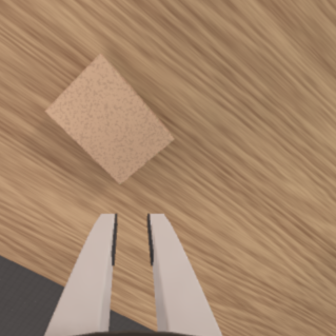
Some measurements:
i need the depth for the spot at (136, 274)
227 mm.
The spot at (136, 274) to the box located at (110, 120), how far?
148 mm.
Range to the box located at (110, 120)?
147 mm.
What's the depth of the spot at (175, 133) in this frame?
184 mm.
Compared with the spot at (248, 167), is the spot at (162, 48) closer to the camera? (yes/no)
Yes.
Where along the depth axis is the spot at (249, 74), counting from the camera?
178 mm.
